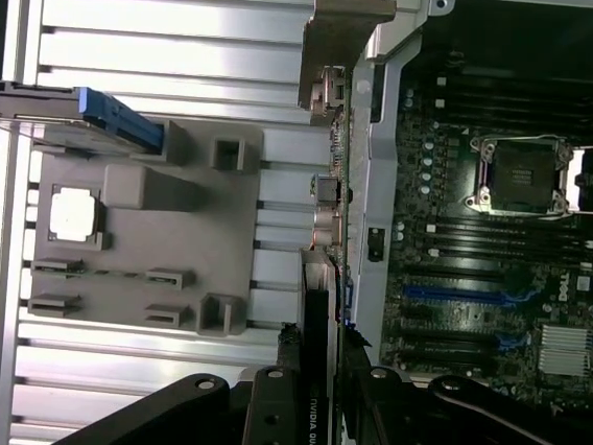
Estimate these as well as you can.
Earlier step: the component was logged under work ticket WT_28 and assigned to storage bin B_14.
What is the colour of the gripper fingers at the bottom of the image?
Black
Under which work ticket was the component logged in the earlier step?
WT_28
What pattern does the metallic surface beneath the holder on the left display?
Parallel grooves or stripes
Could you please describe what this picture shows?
A black gripper holds a graphics card above a workspace with a grey holder carrying computer parts on the left and an open Dell computer with an exposed motherboard on the right.
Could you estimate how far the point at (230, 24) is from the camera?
Maybe 0.409m.
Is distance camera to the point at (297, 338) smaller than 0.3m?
yes
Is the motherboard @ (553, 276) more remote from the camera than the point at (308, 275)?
yes
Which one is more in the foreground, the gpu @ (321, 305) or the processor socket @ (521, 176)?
The gpu is in front.
